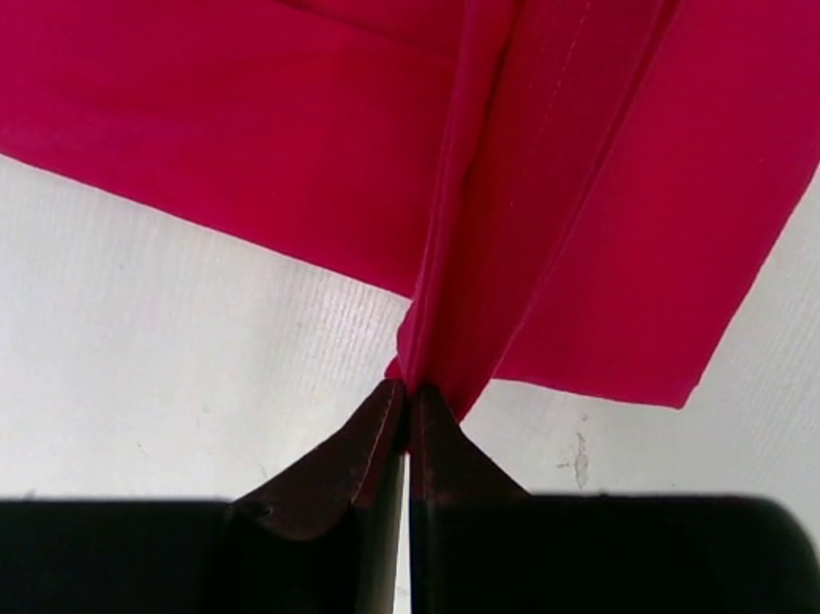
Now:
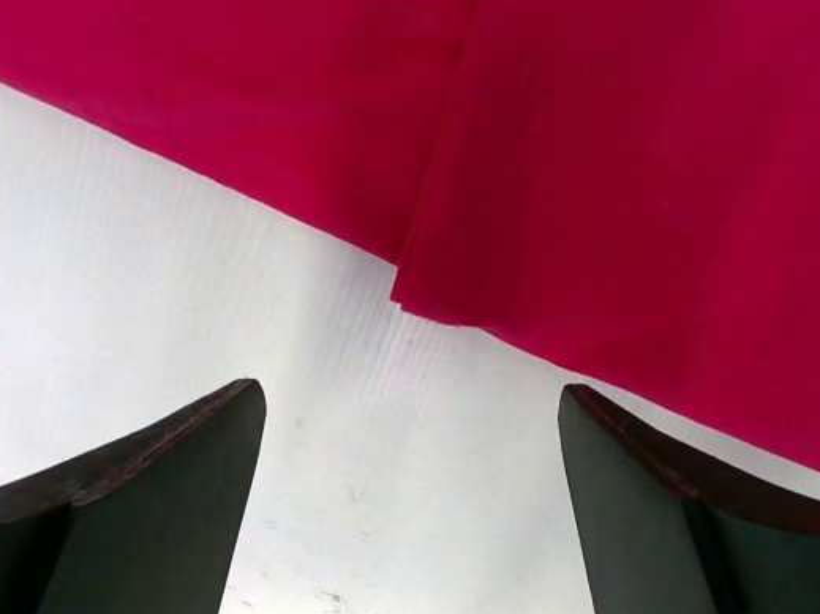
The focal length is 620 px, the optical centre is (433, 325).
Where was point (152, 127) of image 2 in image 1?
[43, 147]
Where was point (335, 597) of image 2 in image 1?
hidden
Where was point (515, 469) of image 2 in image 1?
hidden
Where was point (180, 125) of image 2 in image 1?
[70, 144]
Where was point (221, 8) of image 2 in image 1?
[97, 37]
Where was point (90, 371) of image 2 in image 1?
[4, 384]
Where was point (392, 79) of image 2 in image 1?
[257, 90]
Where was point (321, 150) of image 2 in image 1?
[201, 157]
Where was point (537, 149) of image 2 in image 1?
[389, 141]
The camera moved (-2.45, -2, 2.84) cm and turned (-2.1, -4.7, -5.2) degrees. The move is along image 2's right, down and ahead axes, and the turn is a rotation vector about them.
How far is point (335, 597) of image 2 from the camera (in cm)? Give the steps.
In image 1: hidden, so can't triangulate
Depth ≈ 28.7 cm
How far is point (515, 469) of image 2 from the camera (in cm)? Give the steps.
In image 1: hidden, so can't triangulate
Depth ≈ 25.2 cm
